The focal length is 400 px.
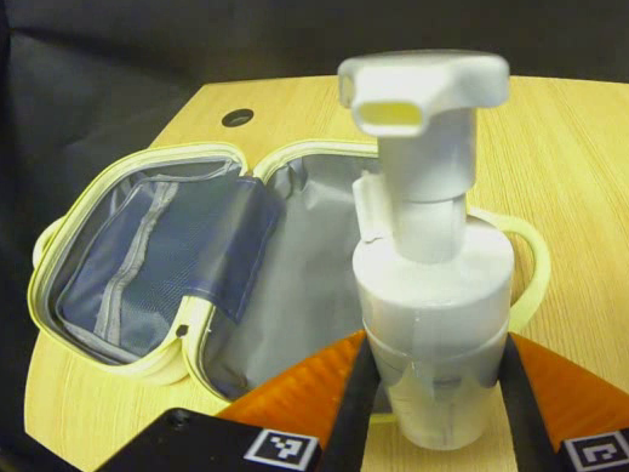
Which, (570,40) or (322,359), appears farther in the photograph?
(570,40)

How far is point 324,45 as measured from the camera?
1.846 feet

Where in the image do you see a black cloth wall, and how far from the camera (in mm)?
[441, 3], 443 mm

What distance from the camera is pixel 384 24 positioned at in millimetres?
502

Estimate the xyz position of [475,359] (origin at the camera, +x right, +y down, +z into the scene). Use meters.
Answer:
(0.048, 0.046, 0.110)

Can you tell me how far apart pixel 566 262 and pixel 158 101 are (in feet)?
2.571

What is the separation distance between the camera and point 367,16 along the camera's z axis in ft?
1.623

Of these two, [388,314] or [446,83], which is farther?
[388,314]

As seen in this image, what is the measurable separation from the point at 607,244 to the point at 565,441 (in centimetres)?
36.9

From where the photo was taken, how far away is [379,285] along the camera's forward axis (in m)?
0.104

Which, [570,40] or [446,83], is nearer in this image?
[446,83]

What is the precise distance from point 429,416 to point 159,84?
78.3 centimetres

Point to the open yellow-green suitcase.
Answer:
(175, 271)

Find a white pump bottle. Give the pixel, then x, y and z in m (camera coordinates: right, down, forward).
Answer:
(429, 271), at (0.031, 0.011, 0.101)

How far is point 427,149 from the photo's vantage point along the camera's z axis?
0.267 ft

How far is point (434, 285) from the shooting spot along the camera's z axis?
0.098m

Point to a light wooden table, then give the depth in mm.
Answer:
(622,222), 342 mm

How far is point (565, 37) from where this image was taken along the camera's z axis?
0.434 meters

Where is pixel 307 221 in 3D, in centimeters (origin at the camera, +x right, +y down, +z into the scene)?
(-0.9, -1.8, 44.3)

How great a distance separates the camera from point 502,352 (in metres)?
0.121

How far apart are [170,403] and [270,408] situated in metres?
0.272
